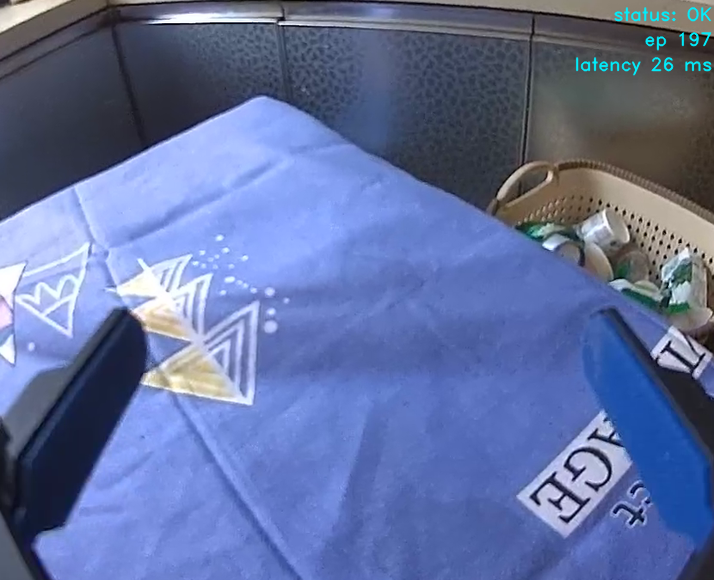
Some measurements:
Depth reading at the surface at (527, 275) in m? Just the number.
0.34
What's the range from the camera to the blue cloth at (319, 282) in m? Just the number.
0.35
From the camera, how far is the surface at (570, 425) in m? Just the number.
0.28
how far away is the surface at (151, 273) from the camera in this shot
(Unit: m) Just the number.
0.37
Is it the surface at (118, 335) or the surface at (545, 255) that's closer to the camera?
surface at (118, 335)
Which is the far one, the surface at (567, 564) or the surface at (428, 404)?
surface at (428, 404)
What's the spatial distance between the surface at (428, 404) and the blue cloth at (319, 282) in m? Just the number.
0.11
